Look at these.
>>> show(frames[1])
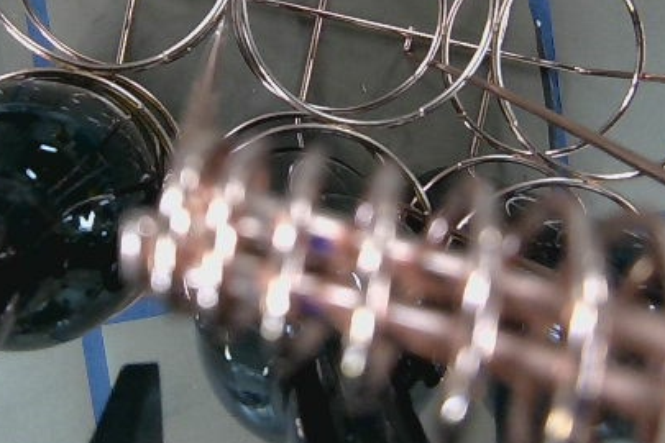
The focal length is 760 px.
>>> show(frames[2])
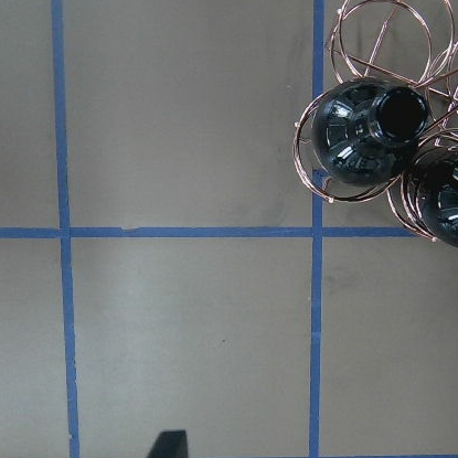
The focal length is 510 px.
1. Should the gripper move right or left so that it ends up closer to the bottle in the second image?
Right.
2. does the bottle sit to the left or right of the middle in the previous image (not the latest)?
Left.
